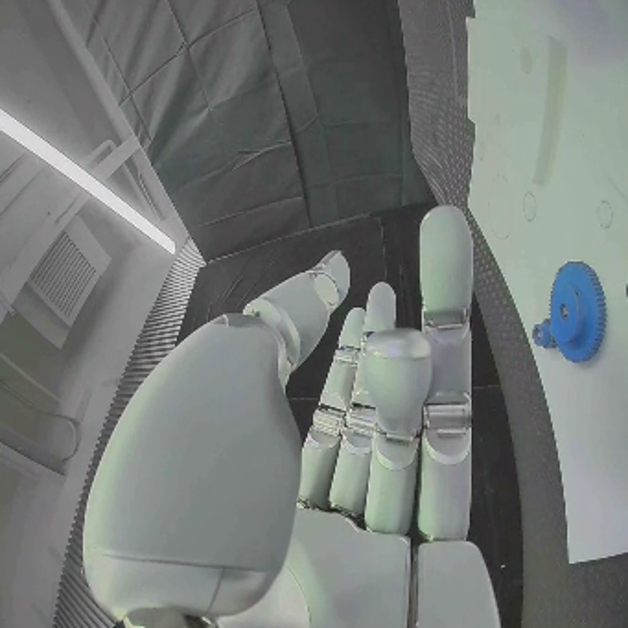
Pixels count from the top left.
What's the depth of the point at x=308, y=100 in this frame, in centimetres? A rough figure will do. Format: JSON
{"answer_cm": 97}
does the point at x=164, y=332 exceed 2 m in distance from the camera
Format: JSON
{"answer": false}
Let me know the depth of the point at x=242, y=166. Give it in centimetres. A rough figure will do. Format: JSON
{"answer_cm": 114}
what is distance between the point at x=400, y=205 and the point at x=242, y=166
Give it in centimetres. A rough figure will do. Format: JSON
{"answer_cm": 80}
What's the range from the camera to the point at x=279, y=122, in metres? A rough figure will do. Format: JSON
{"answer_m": 1.03}
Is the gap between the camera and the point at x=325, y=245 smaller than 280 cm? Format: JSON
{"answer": true}
